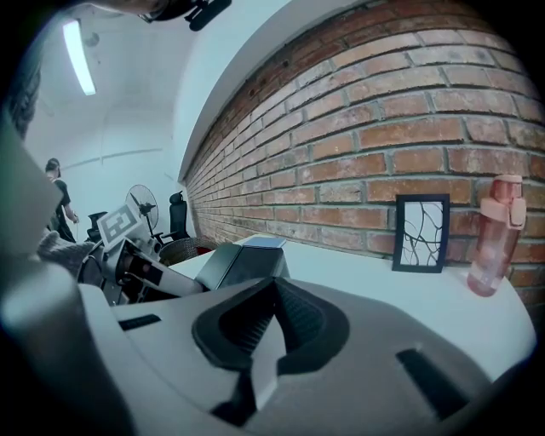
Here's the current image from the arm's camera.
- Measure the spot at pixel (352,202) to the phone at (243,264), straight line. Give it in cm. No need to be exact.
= 27
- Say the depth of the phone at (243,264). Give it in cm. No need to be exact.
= 17
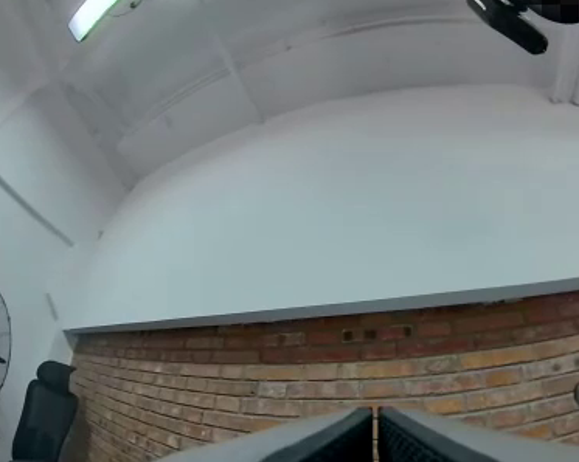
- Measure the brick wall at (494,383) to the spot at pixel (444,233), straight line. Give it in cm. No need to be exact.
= 48
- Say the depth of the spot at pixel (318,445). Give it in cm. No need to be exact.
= 5
